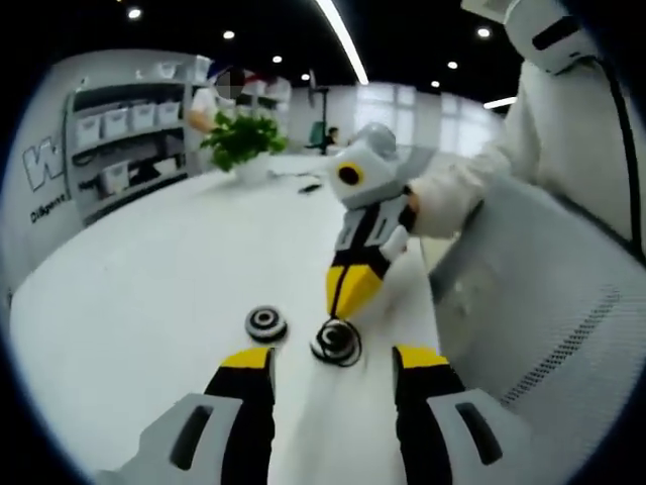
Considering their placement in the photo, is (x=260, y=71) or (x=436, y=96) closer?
(x=260, y=71)

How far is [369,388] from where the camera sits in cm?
15.9

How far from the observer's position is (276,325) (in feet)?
0.650

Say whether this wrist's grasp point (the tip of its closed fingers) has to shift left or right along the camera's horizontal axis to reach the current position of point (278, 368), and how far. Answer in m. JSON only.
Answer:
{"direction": "left", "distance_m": 0.051}

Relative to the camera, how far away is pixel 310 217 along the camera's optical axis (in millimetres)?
495

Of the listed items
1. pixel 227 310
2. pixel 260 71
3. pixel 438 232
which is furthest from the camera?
pixel 260 71

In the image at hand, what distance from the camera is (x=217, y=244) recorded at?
0.372m

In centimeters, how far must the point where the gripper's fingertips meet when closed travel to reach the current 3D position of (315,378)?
8.0

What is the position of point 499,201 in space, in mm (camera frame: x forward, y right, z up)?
(215, 227, 62)

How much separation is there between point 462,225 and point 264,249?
325 mm

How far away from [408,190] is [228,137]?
27.51 inches

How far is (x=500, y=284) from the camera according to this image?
186mm

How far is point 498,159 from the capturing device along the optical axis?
0.226m

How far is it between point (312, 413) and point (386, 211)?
0.200 metres

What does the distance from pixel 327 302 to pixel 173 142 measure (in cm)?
312.6

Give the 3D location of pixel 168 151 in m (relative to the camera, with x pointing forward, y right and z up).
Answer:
(2.022, -2.126, 1.276)

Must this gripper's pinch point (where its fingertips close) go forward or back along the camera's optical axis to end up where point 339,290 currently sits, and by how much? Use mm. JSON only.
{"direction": "forward", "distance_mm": 71}

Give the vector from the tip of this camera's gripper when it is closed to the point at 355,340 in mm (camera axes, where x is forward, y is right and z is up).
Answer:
(91, 24, -37)

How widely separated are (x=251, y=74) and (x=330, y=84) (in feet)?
7.491

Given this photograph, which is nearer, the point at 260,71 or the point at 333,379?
the point at 333,379

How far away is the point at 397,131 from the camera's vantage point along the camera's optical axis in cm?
438.3

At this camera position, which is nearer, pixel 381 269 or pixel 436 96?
pixel 381 269

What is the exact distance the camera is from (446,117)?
12.650ft

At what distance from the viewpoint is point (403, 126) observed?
4295 mm

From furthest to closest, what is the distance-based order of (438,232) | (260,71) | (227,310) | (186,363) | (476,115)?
(476,115) → (260,71) → (438,232) → (227,310) → (186,363)

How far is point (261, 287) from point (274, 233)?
16.3 cm

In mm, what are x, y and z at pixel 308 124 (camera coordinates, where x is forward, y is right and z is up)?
(4606, -508, 2998)
